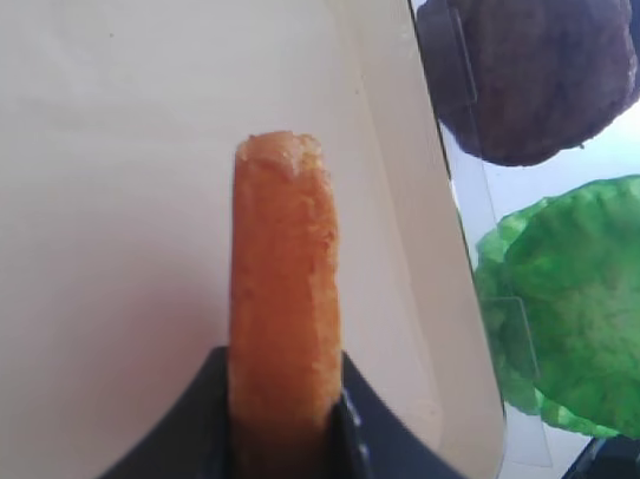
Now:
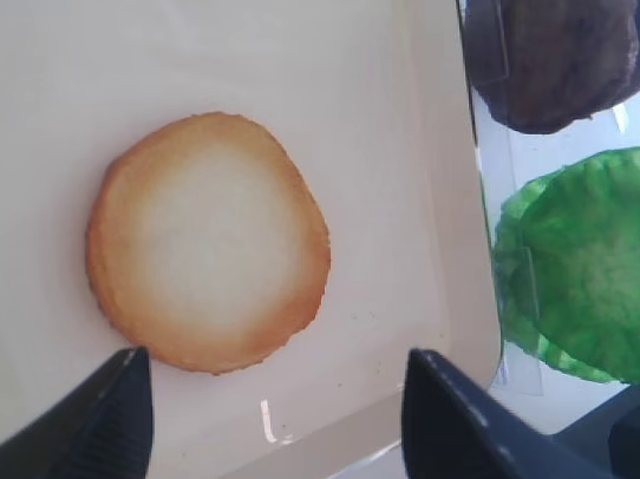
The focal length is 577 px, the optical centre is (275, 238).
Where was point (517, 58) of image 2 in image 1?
[487, 80]
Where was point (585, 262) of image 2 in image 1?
[581, 307]
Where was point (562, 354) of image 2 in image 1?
[561, 409]
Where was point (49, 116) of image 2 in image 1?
out of view
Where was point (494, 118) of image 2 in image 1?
[464, 150]
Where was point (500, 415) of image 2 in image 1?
on the gripper
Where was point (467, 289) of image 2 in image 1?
[454, 355]
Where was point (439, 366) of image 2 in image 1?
on the gripper
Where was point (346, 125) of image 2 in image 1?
hidden
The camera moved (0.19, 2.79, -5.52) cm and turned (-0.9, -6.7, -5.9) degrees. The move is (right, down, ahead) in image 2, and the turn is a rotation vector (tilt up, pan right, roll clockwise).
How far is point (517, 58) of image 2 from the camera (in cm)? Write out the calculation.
Same point in image 1: (487, 80)
Lens distortion: small
With the camera's turn undone = (487, 80) rotated by (0.9, 6.7, 5.9) degrees = (585, 89)
Shift in x = 585 - 517 = 68 px
Pixels from centre = 585 - 275 = 310 px
Depth = (focal length * move right - pixels from centre * move ahead) / shift = (577 * 0.19 - 310 * (-5.52)) / 68 = (109.63 - (-1711.2)) / 68 = 1820.83 / 68 = 26.8 cm
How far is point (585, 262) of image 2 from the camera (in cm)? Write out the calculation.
Same point in image 1: (581, 307)
Lens distortion: small
With the camera's turn undone = (581, 307) rotated by (0.9, 6.7, 5.9) degrees = (663, 339)
Shift in x = 663 - 585 = 78 px
Pixels from centre = 663 - 275 = 388 px
Depth = (focal length * move right - pixels from centre * move ahead) / shift = (577 * 0.19 - 388 * (-5.52)) / 78 = (109.63 - (-2141.76)) / 78 = 2251.39 / 78 = 28.9 cm
